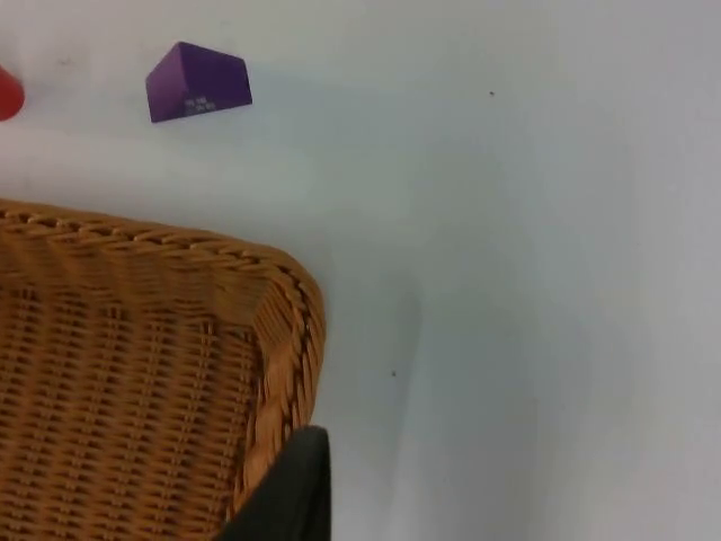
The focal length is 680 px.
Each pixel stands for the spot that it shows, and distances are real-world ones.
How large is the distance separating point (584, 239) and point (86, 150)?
0.926ft

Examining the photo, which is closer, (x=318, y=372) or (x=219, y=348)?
(x=318, y=372)

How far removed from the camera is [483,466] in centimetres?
34.6

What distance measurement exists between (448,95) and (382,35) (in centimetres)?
5.4

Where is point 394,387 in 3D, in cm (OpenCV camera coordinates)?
(1.9, 5.1, 35.7)

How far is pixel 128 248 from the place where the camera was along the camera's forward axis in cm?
31.6

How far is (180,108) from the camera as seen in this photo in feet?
1.260

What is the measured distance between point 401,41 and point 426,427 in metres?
0.222

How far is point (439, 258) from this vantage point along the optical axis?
0.371 metres

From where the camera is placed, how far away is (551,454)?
0.346 metres

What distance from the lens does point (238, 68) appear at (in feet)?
1.293

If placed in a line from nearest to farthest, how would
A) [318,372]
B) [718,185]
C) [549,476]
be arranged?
[318,372] < [549,476] < [718,185]

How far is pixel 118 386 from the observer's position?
0.361m

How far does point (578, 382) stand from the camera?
35.3 centimetres

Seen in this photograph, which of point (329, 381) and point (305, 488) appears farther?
point (329, 381)

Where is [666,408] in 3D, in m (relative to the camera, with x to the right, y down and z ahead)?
(0.154, 0.060, 0.349)

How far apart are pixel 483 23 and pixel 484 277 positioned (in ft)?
0.502

